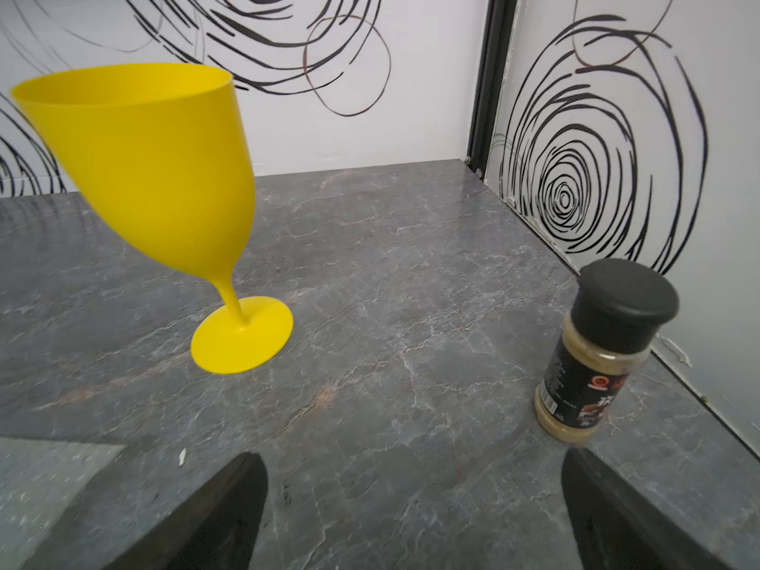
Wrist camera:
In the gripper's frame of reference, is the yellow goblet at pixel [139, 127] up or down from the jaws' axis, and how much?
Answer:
up 83 mm
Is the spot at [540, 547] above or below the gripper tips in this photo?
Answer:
below
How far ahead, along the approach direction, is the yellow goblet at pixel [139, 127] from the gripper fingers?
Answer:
78 mm
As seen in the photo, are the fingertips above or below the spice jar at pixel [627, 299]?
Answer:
below
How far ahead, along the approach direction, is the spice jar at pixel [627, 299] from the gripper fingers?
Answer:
62 mm
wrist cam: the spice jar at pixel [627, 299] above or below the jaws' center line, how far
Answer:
up 19 mm
